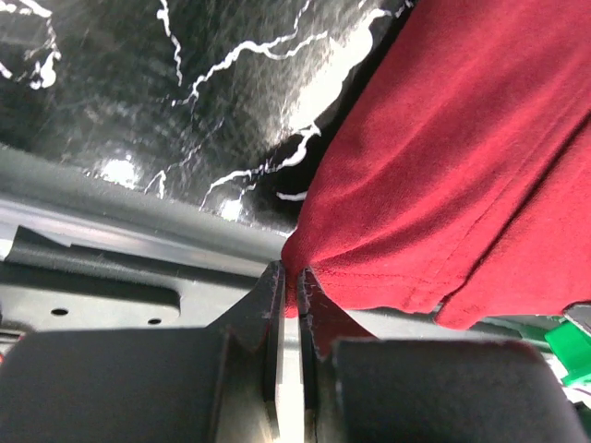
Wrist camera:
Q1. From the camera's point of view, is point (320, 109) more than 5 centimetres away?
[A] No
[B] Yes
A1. [B]

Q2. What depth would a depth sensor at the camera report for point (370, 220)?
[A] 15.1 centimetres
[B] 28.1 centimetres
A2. [A]

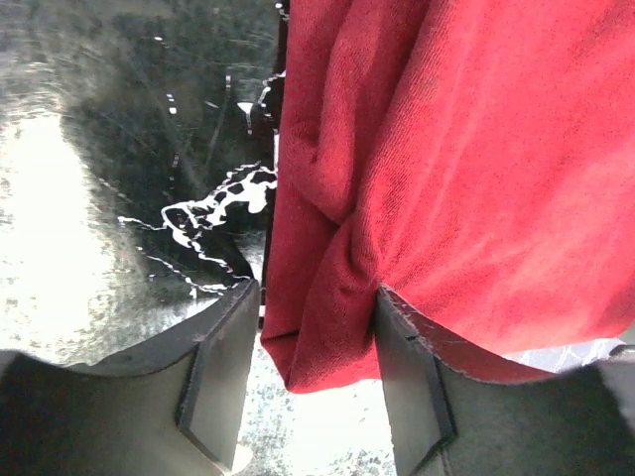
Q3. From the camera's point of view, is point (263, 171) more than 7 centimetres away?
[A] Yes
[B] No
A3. [A]

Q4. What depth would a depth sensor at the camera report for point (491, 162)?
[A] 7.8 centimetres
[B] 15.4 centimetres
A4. [B]

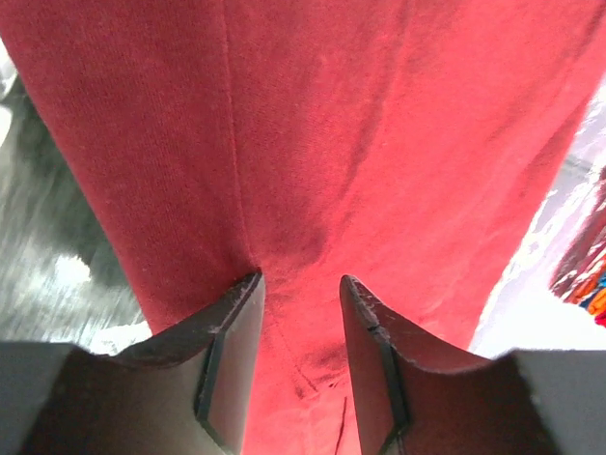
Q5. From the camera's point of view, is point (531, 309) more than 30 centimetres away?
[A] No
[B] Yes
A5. [B]

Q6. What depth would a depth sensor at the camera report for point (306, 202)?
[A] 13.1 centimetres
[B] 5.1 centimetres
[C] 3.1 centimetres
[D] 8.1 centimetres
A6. [A]

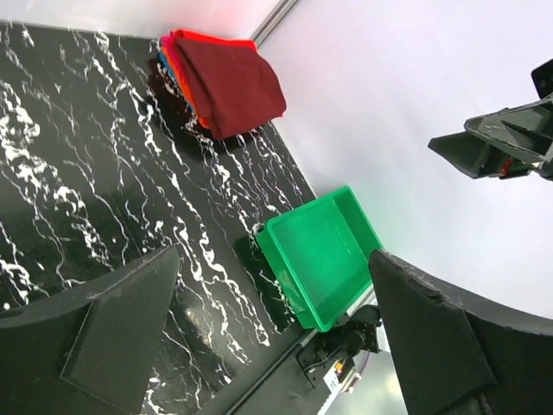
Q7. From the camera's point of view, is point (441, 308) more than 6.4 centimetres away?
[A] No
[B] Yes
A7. [B]

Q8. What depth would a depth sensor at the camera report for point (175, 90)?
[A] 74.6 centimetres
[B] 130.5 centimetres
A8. [A]

